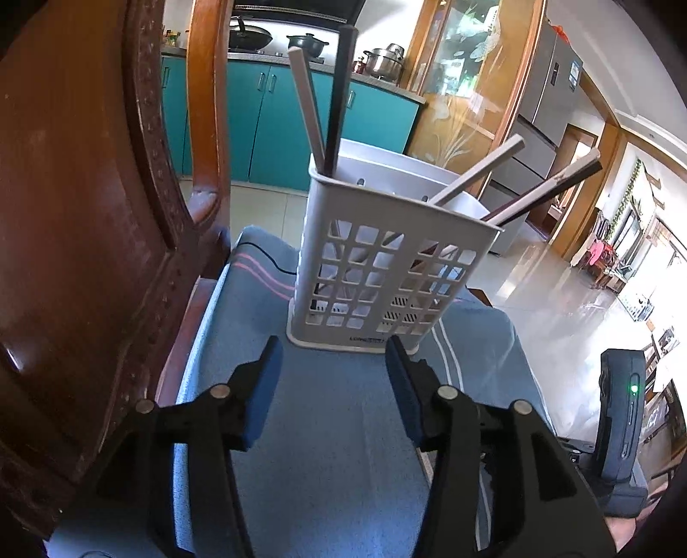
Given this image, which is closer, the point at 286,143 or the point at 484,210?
the point at 484,210

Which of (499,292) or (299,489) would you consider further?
(499,292)

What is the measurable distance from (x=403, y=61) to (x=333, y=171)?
189.9 centimetres

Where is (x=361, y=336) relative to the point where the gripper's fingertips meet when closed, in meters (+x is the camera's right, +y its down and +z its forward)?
(0.026, 0.018, 0.099)

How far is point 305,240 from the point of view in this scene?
0.171 meters

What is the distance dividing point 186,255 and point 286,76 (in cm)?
134.8

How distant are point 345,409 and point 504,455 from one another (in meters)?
0.156

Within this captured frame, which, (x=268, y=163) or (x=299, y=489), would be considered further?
(x=268, y=163)

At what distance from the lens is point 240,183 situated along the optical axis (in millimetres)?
1414

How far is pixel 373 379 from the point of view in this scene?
0.727 feet

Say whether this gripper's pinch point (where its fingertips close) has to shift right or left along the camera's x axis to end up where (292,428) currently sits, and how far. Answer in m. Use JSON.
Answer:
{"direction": "left", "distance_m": 0.029}

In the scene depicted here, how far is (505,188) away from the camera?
138.0cm

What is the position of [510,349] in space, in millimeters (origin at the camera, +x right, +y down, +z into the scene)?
(224, 91, 269)

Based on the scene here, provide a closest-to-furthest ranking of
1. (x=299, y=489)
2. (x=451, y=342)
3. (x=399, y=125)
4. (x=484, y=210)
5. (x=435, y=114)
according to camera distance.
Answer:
(x=299, y=489), (x=484, y=210), (x=451, y=342), (x=435, y=114), (x=399, y=125)

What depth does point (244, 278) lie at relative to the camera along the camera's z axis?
0.238 m

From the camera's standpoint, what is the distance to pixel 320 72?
104.9cm

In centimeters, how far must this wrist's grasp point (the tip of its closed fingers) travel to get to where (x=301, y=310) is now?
7.9

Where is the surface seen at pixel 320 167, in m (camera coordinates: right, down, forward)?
(-0.007, -0.061, 0.139)

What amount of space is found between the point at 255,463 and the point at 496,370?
263 mm

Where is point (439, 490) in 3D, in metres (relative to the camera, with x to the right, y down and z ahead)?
(0.024, 0.049, 0.041)

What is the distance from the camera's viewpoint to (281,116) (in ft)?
3.914

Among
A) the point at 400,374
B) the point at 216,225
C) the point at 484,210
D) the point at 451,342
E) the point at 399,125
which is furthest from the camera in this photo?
the point at 399,125

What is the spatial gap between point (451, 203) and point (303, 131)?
129.7cm

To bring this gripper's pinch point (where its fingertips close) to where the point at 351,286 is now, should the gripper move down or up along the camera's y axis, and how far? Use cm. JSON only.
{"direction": "up", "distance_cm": 2.8}

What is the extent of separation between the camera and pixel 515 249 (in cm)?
212.2

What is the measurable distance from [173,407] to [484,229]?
0.198m

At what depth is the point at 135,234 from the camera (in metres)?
0.102
